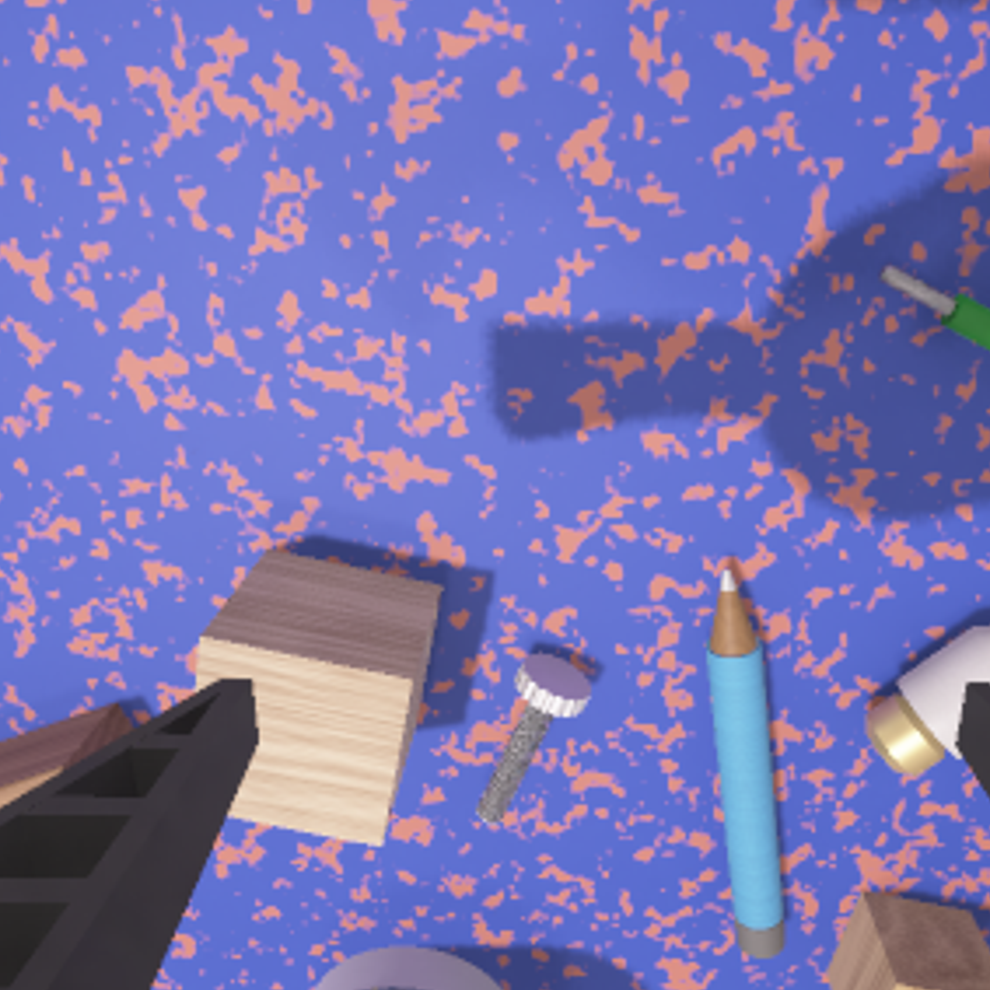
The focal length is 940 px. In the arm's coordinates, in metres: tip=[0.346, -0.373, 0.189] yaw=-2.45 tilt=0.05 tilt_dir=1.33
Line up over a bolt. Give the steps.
Bolt: at (547, 697)
Spot straight below the gripper: (598, 470)
Error right in the image ≈ -0.011 m
Error up in the image ≈ -0.053 m
Image right, in the arm's axes = (cos(yaw), sin(yaw)) = (cos(-2.45), sin(-2.45)) = (-0.770, -0.638)
Image up, in the arm's axes = (-sin(yaw), cos(yaw)) = (0.638, -0.770)
Move = error right × image right + error up × image up = -0.011 × (-0.770, -0.638) + (-0.053) × (0.638, -0.770) = (-0.025, 0.048) m
Goal = tip + move = (0.346, -0.373) + (-0.025, 0.048) = (0.321, -0.325) m
Length of the move = √((-0.025)² + 0.048²) = 0.054 m
Lined up before the move (within 0.02 m)? 0.054 ≥ 0.02, so no
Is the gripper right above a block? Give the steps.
Block: at (323, 690)
Spot straight below the gripper: (598, 470)
Error right in the image ≈ -0.059 m
Error up in the image ≈ -0.035 m
Image right, in the arm's axes = (cos(yaw), sin(yaw)) = (cos(-2.45), sin(-2.45)) = (-0.770, -0.638)
Image up, in the arm's axes = (-sin(yaw), cos(yaw)) = (0.638, -0.770)
Move = error right × image right + error up × image up = -0.059 × (-0.770, -0.638) + (-0.035) × (0.638, -0.770) = (0.023, 0.065) m
Goal = tip + move = (0.346, -0.373) + (0.023, 0.065) = (0.369, -0.308) m
Length of the move = √(0.023² + 0.065²) = 0.069 m
Lined up (within 0.02 m)? 0.069 ≥ 0.02, so no
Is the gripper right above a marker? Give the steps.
Marker: at (746, 774)
Spot straight below the gripper: (598, 470)
Error right in the image ≈ 0.040 m
Error up in the image ≈ -0.077 m
Image right, in the arm's axes = (cos(yaw), sin(yaw)) = (cos(-2.45), sin(-2.45)) = (-0.770, -0.638)
Image up, in the arm's axes = (-sin(yaw), cos(yaw)) = (0.638, -0.770)
Move = error right × image right + error up × image up = 0.040 × (-0.770, -0.638) + (-0.077) × (0.638, -0.770) = (-0.080, 0.034) m
Goal = tip + move = (0.346, -0.373) + (-0.080, 0.034) = (0.266, -0.339) m
Length of the move = √((-0.080)² + 0.034²) = 0.087 m
Lined up (within 0.02 m)? 0.087 ≥ 0.02, so no
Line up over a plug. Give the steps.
Plug: at (977, 323)
Spot straight below the gripper: (598, 470)
Error right in the image ≈ 0.080 m
Error up in the image ≈ 0.037 m
Image right, in the arm's axes = (cos(yaw), sin(yaw)) = (cos(-2.45), sin(-2.45)) = (-0.770, -0.638)
Image up, in the arm's axes = (-sin(yaw), cos(yaw)) = (0.638, -0.770)
Move = error right × image right + error up × image up = 0.080 × (-0.770, -0.638) + 0.037 × (0.638, -0.770) = (-0.038, -0.080) m
Goal = tip + move = (0.346, -0.373) + (-0.038, -0.080) = (0.308, -0.453) m
Length of the move = √((-0.038)² + (-0.080)²) = 0.089 m
Lined up before the move (within 0.02 m)? 0.089 ≥ 0.02, so no
